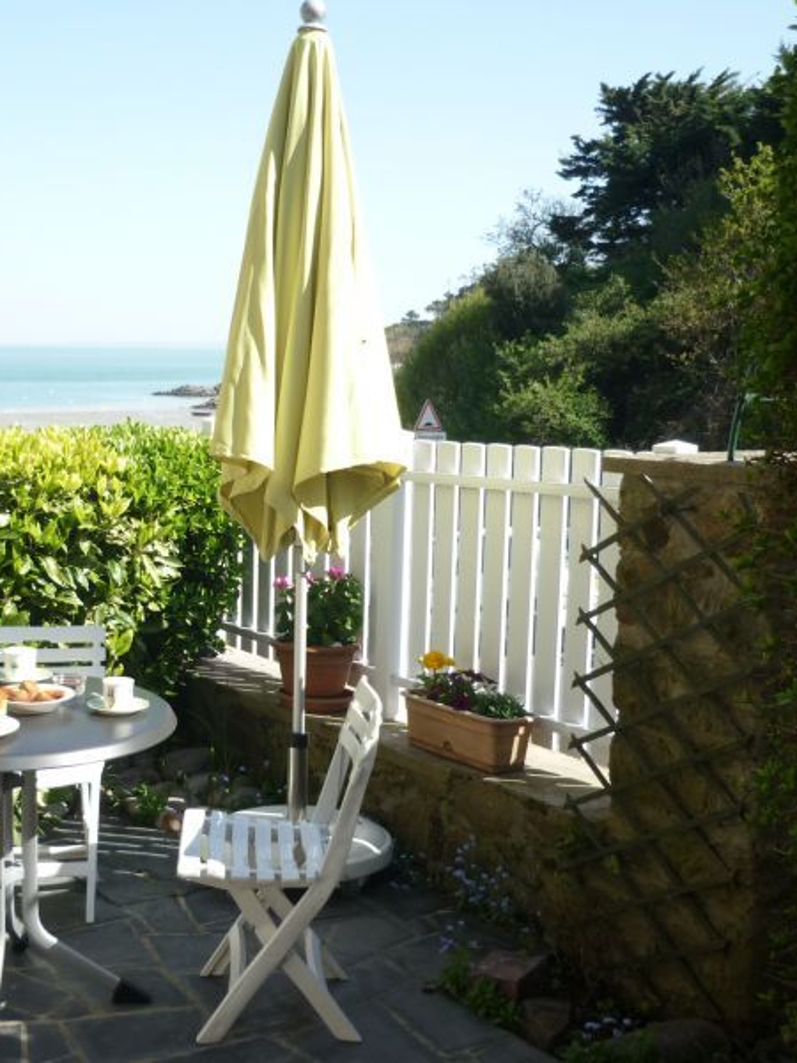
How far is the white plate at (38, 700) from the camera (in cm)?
397.1
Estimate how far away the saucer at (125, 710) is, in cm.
401.0
